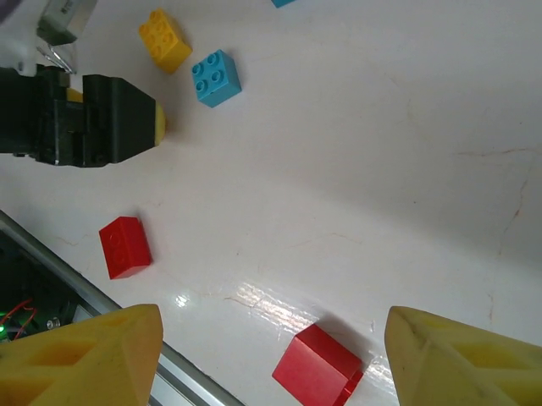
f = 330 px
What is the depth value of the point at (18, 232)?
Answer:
It's about 413 millimeters away.
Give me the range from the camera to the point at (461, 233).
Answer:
It's 190 millimeters away.
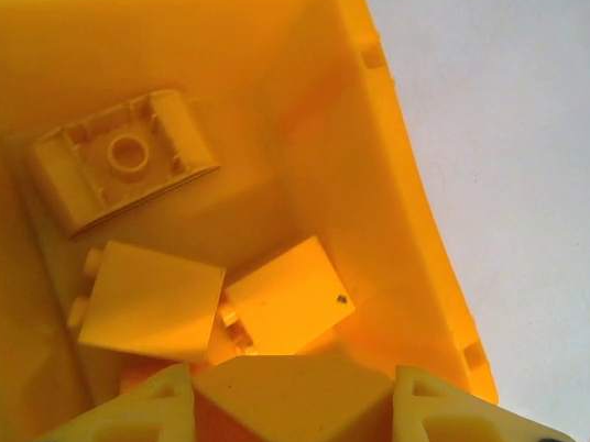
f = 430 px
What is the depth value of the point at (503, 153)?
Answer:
It's about 232 millimeters away.
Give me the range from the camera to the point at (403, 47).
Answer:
It's 219 millimeters away.
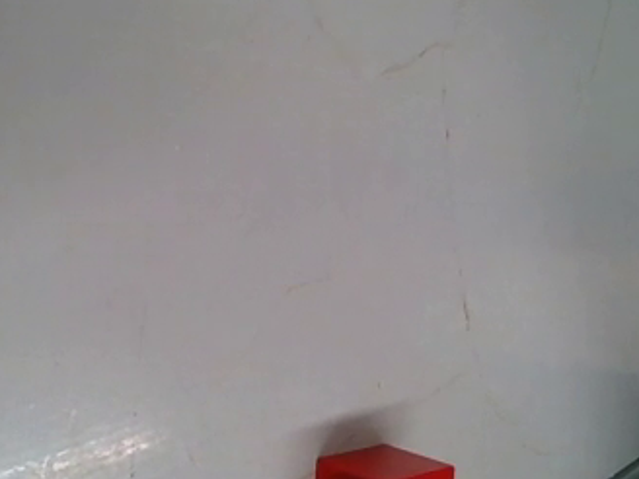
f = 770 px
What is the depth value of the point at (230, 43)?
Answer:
It's about 233 millimeters away.
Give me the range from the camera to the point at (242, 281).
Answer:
It's 241 millimeters away.
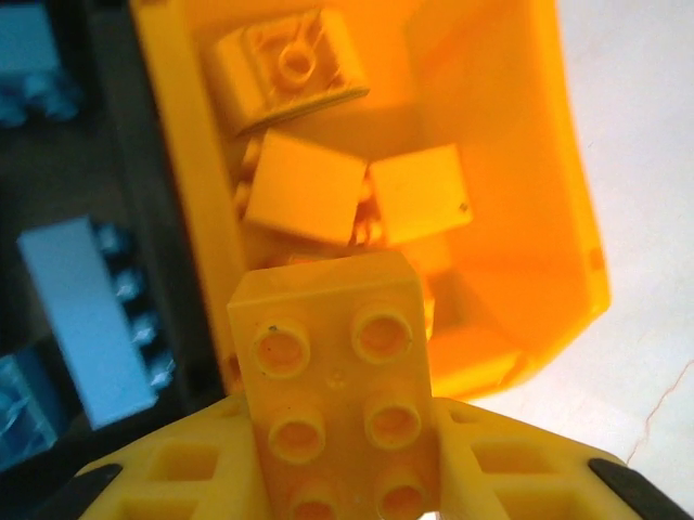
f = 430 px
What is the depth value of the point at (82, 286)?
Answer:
It's about 131 millimeters away.
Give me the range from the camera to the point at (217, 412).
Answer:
It's 83 millimeters away.
